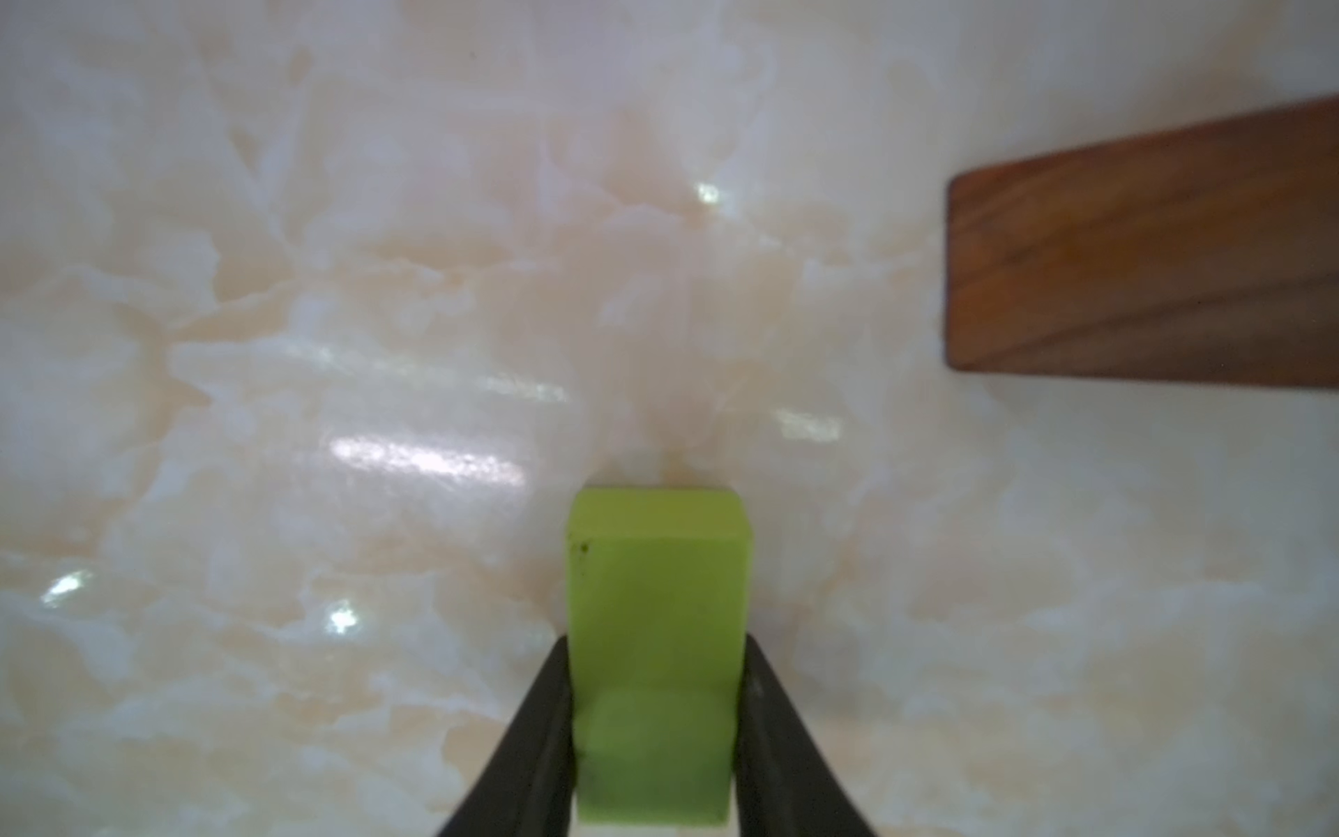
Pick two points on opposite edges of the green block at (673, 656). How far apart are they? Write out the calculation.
True span ≈ 2.8 cm
Edges: (570, 656), (742, 656)
Span in pixels = 742 − 570 = 172 px
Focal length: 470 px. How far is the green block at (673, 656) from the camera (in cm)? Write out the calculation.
Distance = focal length × true span ÷ span in pixels = 470 × 2.8 ÷ 172 = 7.7 cm
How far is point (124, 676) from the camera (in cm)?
9.9
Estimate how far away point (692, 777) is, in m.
0.080
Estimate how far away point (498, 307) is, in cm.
7.9
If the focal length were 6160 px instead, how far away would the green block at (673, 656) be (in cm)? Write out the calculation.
Distance = focal length × true span ÷ span in pixels = 6160 × 2.8 ÷ 172 = 100.3 cm
